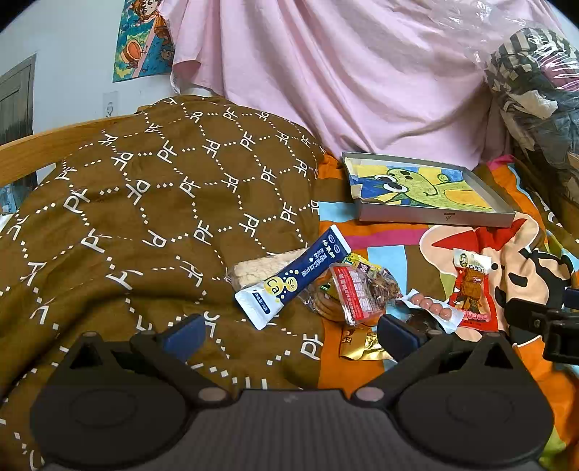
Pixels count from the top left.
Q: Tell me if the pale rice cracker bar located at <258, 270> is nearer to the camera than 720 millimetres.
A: yes
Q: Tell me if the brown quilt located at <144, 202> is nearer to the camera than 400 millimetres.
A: yes
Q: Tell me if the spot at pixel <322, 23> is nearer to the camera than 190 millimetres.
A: no
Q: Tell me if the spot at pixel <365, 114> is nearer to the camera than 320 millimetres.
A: no
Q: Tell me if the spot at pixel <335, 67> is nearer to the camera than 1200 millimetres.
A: yes
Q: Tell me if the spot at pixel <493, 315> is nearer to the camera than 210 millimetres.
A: no
